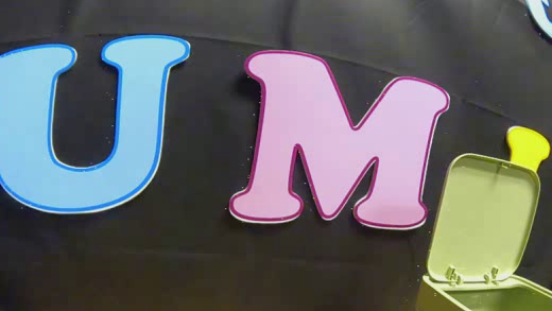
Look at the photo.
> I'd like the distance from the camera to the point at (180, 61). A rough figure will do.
19 inches
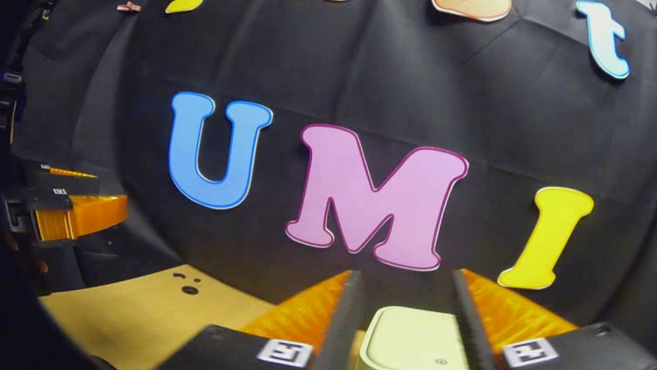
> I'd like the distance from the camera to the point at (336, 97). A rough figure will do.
21 inches
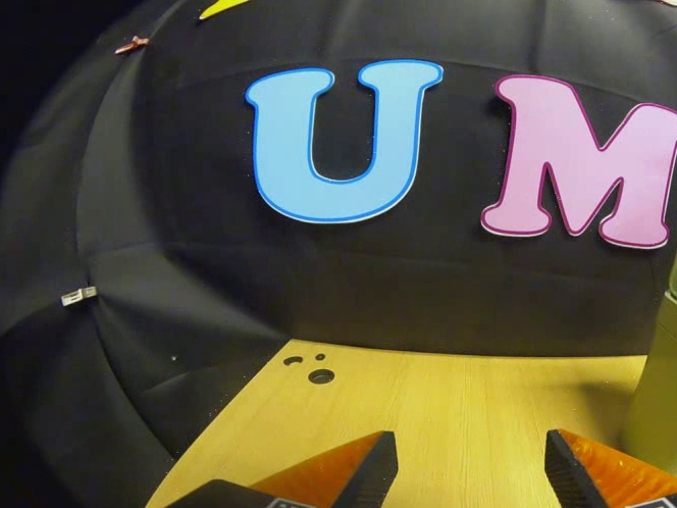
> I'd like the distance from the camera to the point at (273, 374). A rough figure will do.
26 inches
